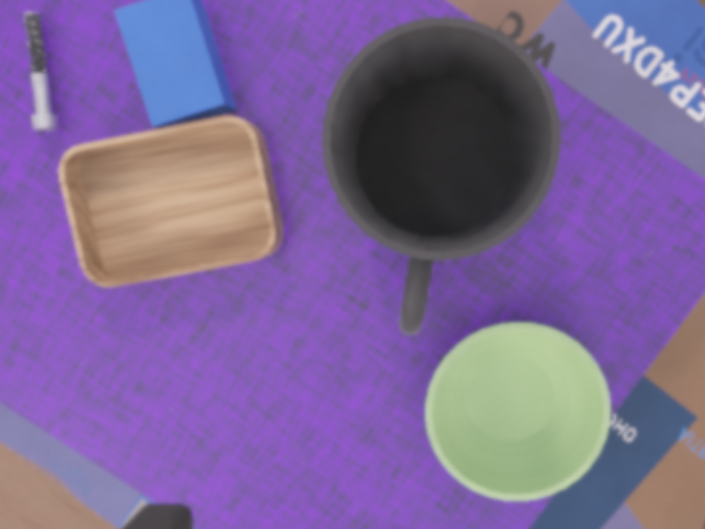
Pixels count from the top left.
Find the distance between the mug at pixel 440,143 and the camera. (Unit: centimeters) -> 36.2
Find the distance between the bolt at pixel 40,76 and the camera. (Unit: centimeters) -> 37.2
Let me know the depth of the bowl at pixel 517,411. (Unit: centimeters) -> 37.0
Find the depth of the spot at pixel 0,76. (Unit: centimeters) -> 38.4
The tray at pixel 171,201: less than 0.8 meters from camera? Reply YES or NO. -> YES
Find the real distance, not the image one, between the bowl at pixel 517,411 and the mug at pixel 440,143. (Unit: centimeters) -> 14.2
